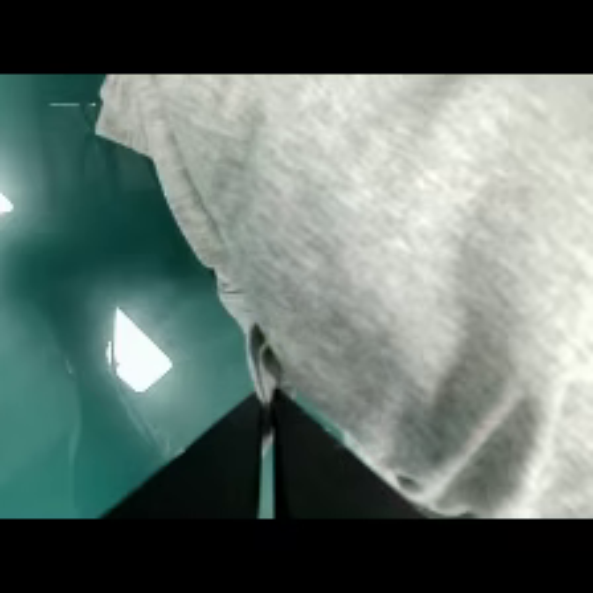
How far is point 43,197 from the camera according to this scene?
185 millimetres

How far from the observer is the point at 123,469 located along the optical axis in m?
0.221

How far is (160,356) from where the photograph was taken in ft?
0.690

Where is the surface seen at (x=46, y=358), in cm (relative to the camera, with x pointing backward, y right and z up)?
(-20.1, -7.3, -1.6)

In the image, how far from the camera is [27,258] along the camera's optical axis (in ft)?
0.622

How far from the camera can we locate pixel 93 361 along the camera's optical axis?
0.205m

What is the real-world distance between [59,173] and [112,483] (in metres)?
0.107

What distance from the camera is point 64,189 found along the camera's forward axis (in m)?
0.186

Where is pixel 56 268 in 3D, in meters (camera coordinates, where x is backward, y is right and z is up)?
(-0.192, -0.066, 0.012)

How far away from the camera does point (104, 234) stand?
193 millimetres

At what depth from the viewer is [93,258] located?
194mm

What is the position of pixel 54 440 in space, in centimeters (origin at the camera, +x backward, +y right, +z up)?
(-21.0, -7.4, -4.4)

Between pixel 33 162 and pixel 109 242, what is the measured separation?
3.1 centimetres

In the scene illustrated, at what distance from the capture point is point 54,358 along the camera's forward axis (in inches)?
7.92
